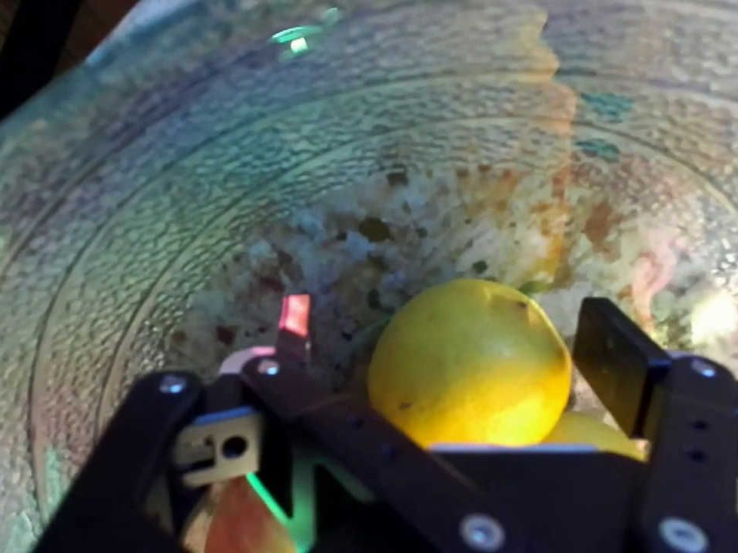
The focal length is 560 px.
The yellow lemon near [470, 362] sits 155 millimeters from the camera.
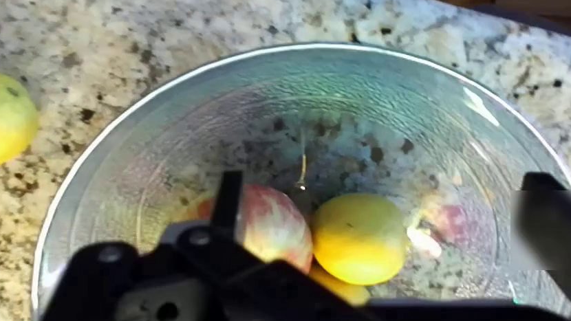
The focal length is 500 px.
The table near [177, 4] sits 316 millimeters from the camera.
